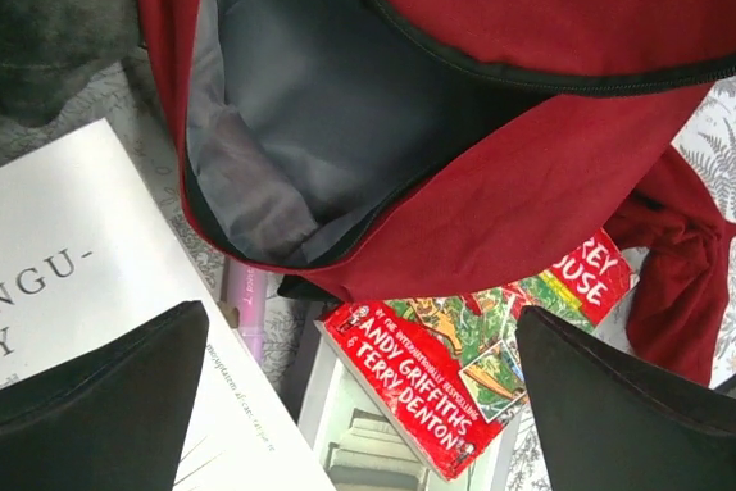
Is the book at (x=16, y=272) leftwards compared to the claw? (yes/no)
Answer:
Yes
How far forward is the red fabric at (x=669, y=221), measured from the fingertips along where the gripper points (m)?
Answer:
Around 0.219 meters
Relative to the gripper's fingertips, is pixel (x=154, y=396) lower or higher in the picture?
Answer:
Lower
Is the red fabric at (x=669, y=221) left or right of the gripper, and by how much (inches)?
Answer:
Right by 9.8 inches
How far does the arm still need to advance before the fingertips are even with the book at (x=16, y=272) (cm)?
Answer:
Around 6.4 centimeters
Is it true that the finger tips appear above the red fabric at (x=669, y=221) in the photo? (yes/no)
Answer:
No
